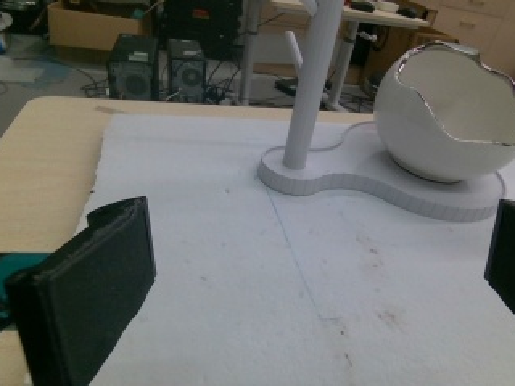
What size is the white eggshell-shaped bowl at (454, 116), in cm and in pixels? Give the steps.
True span ≈ 12.6 cm
Edges: (388, 70), (507, 162)
Span in pixels = √((507 - 388)² + (162 - 70)²) = 150 px
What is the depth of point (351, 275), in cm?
23.2
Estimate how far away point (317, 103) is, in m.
0.276
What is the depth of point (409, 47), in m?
2.104
